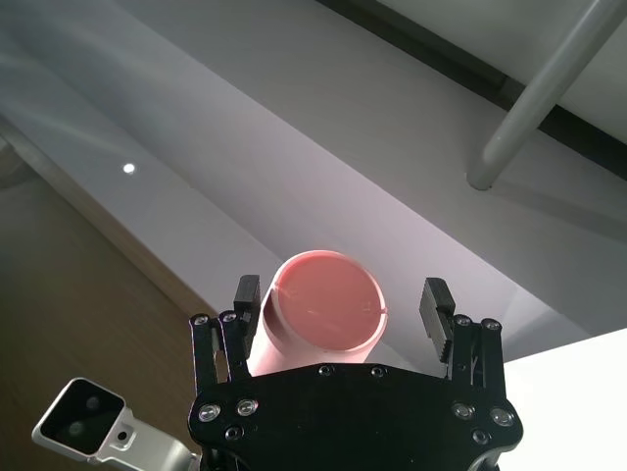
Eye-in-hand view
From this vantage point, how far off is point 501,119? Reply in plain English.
Maybe 0.797 m.
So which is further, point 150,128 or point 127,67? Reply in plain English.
That's point 150,128.
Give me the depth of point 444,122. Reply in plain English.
Looks like 0.771 m.
